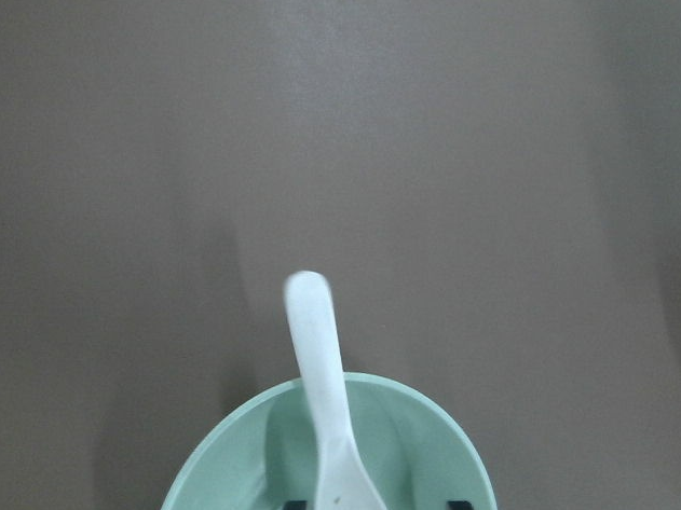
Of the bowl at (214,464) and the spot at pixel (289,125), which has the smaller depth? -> Pretty sure it's the bowl at (214,464).
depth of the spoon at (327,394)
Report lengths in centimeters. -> The depth is 22.0 centimeters.
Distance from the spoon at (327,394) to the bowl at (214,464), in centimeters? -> Around 5.4 centimeters, point to point.
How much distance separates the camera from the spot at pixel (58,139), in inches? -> It's 9.2 inches away.
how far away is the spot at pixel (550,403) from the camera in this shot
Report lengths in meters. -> That's 0.280 meters.
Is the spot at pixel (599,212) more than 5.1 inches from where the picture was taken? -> yep
